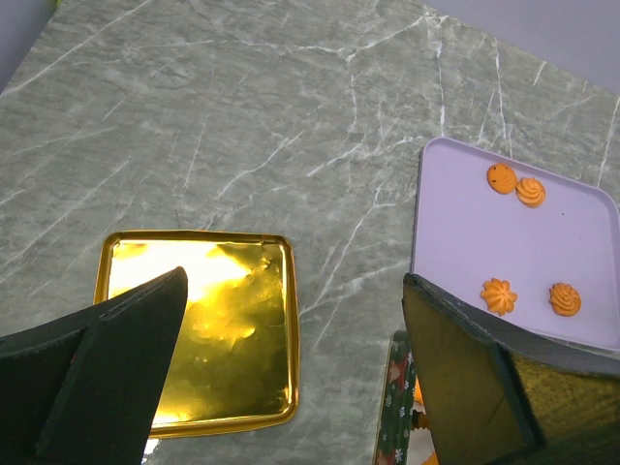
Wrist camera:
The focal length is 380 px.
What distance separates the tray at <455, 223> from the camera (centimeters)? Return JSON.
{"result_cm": 45.7}
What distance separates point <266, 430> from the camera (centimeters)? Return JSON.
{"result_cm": 34.0}
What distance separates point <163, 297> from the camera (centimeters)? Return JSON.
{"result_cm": 12.6}
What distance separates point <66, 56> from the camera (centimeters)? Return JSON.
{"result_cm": 38.9}
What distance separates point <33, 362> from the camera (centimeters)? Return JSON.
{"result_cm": 6.7}
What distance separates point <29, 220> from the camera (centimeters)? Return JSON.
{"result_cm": 33.7}
